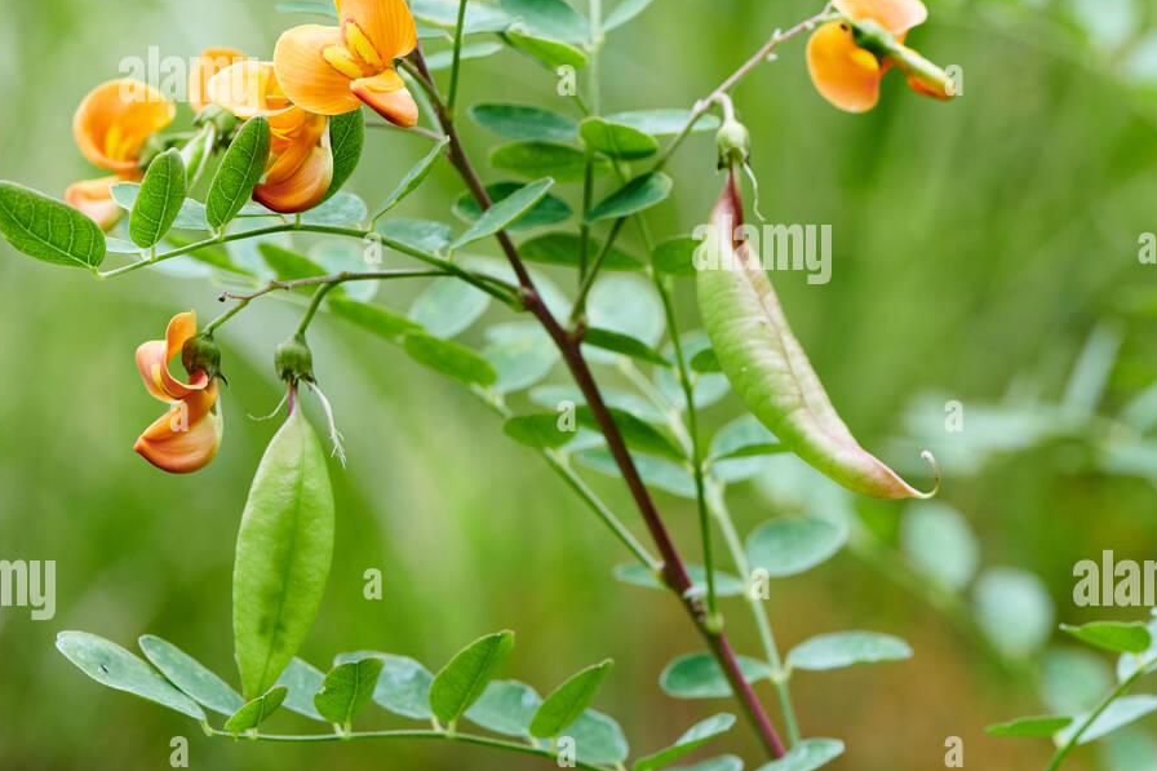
The image puts the green seed pod near x=778, y=360 at a depth of 0.214 m.
The scene depth at the yellow-orange petal near x=119, y=123 is 0.231 m.
In this image, the depth of the orange flower near x=186, y=400 is roughly 0.214 m.
Judging by eye, the thin green stem near x=495, y=747 is 0.228 m from the camera.
Looking through the camera, the plant branch near x=620, y=448 is about 0.228 m away.
